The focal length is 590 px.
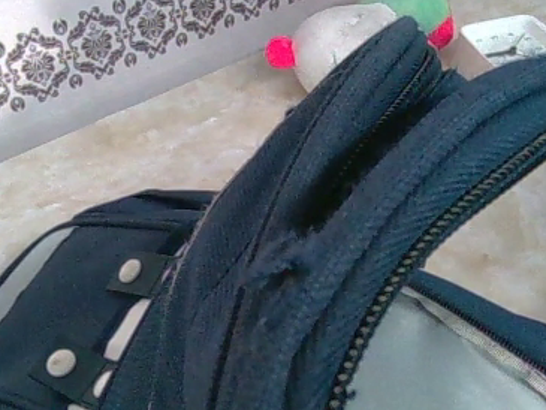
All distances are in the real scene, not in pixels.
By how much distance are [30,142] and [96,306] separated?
29.9 centimetres

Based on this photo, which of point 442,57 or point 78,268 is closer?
point 78,268

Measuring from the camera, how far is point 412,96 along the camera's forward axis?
0.283ft

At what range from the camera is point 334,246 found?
0.211 feet

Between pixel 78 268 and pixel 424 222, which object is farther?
pixel 78 268

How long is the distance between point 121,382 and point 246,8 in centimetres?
46.6

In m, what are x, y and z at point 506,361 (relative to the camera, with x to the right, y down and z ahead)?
(0.105, 0.071, 0.272)

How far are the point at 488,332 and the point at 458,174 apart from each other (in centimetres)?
23.2

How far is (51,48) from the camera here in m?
0.525

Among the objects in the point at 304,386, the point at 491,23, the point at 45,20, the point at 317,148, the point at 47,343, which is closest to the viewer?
the point at 304,386

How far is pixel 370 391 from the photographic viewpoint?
279 millimetres

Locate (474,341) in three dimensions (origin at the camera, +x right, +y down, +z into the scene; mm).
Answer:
(94, 64, 281)

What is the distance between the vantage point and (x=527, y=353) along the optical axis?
26.8 cm

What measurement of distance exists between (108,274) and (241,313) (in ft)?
0.940

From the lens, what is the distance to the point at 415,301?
298 millimetres

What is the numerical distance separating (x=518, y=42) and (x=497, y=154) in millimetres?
608

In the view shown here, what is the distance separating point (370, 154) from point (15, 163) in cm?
52.0

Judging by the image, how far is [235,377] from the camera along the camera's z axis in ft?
0.211

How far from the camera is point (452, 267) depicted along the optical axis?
1.491 feet

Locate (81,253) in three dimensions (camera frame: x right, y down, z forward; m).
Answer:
(-0.118, 0.030, 0.354)

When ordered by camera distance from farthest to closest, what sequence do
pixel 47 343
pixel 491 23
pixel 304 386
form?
pixel 491 23 → pixel 47 343 → pixel 304 386

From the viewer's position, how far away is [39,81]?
53.4cm

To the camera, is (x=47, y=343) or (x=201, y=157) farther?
(x=201, y=157)
